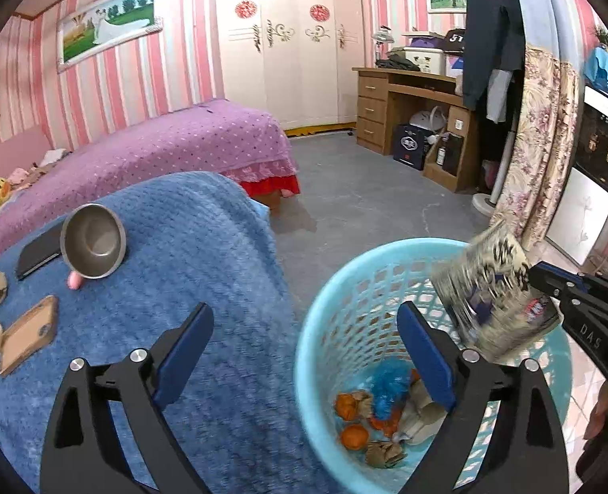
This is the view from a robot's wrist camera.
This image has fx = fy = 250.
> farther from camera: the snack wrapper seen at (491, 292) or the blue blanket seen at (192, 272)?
Looks like the blue blanket.
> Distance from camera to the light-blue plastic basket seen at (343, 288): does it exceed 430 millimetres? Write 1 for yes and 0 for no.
0
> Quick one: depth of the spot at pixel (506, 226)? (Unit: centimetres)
Its depth is about 16.9 centimetres.
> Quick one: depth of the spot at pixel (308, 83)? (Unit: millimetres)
Approximately 2077 millimetres.
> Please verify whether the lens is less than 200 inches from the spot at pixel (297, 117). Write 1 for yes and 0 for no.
1
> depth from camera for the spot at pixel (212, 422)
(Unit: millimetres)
I'd estimate 111 millimetres.
